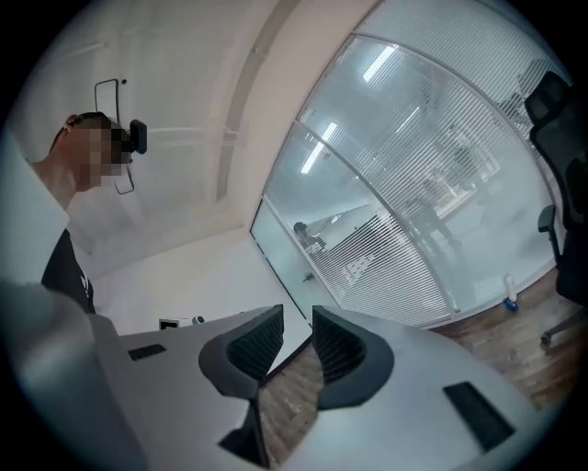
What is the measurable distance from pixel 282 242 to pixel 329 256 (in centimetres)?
72.7

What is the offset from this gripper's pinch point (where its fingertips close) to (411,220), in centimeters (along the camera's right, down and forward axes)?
(74.0, -15.2, 62.8)

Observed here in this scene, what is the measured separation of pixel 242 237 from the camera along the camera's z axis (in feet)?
7.79

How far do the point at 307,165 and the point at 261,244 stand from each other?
1.52 m

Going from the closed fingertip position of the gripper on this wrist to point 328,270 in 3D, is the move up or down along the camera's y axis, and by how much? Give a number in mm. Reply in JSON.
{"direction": "down", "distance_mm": 314}

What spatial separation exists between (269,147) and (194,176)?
1.46 m

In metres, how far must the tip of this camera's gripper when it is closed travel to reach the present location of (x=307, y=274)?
1.65

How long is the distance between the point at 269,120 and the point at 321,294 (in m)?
2.17

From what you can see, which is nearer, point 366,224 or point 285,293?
point 366,224

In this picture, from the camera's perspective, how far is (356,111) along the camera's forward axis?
729 mm

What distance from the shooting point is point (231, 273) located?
6.569ft

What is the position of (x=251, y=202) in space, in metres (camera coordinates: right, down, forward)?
(-0.714, -0.522, 2.097)

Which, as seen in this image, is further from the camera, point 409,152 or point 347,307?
point 347,307

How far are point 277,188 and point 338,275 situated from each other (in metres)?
1.18

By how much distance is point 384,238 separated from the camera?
90.9cm

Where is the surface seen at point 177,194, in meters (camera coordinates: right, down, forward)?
(-2.074, -0.722, 1.931)

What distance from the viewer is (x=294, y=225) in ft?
5.12

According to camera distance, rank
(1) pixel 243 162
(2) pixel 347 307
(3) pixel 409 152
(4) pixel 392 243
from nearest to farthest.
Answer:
(3) pixel 409 152
(4) pixel 392 243
(2) pixel 347 307
(1) pixel 243 162

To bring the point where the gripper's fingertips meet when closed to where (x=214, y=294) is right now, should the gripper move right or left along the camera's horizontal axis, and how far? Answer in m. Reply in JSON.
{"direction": "left", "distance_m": 1.188}

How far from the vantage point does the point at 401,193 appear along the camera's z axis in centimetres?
73.6

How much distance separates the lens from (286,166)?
1.37 metres

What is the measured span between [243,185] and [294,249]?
136.8 centimetres

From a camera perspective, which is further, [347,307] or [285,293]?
[285,293]

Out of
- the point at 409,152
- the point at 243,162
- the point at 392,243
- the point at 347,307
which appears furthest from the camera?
the point at 243,162

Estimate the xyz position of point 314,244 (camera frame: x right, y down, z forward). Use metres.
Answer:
(0.190, 0.088, 1.427)

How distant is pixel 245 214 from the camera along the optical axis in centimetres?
234.5

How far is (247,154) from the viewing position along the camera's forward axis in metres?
1.79
